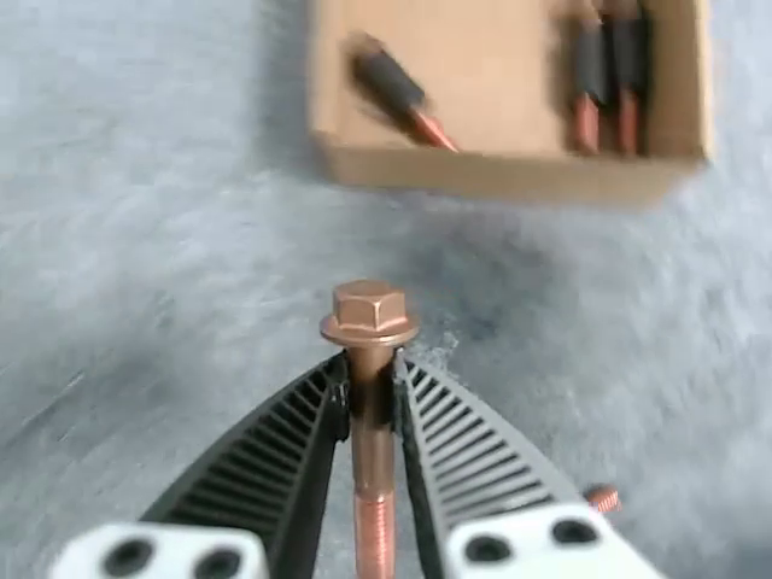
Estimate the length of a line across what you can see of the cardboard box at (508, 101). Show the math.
Physical size ≈ 15.8 cm
Opposite edges: (310, 101), (709, 101)
Apparent size = 709 − 310 = 399 px
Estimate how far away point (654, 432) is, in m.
0.234
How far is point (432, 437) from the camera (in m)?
0.099
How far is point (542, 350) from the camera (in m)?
0.242
